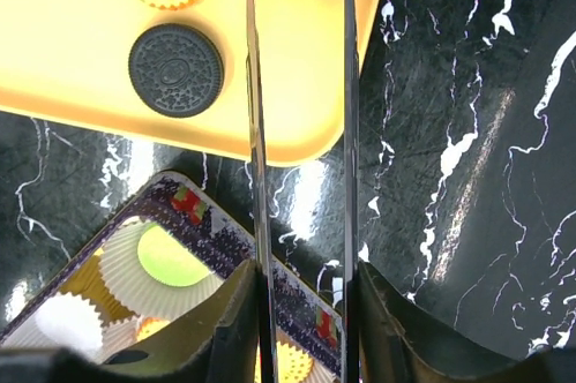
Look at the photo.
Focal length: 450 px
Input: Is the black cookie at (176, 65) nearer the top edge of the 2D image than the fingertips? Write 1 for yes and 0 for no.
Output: 1
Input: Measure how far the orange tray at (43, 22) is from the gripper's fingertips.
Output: 18.9 centimeters
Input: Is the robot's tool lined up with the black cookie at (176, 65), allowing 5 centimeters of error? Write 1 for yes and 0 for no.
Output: 0
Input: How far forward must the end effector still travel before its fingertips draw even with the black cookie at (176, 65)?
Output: 11.4 centimeters
